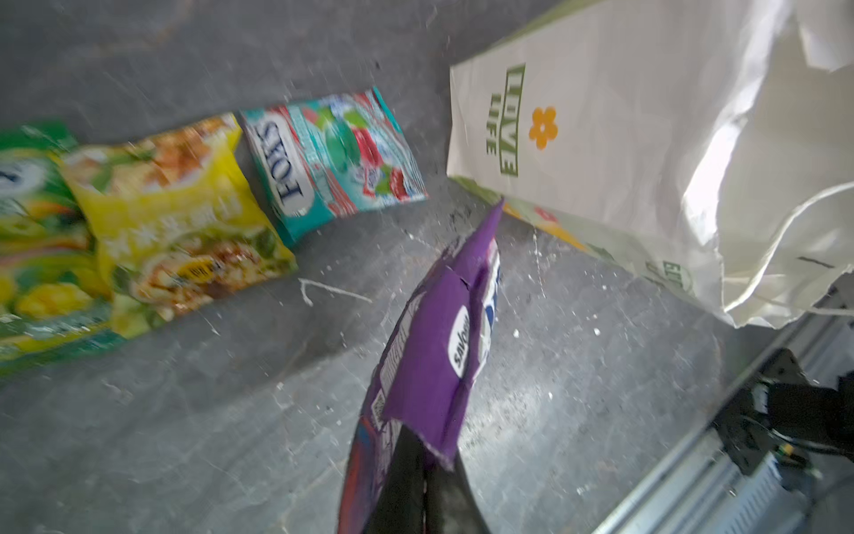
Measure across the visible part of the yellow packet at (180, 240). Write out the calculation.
Real span ≈ 13.0 cm
Edge pixels: (139, 141), (206, 302)
Span in pixels = √((206 − 139)² + (302 − 141)²) = 174 px
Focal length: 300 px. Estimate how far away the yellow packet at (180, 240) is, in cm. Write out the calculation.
Distance = focal length × real span ÷ span in pixels = 300 × 13.0 ÷ 174 = 22.4 cm
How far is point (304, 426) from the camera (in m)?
0.254
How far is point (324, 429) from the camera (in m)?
0.257
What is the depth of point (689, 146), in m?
0.128
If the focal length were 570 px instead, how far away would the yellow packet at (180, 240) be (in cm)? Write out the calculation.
Distance = focal length × real span ÷ span in pixels = 570 × 13.0 ÷ 174 = 42.6 cm
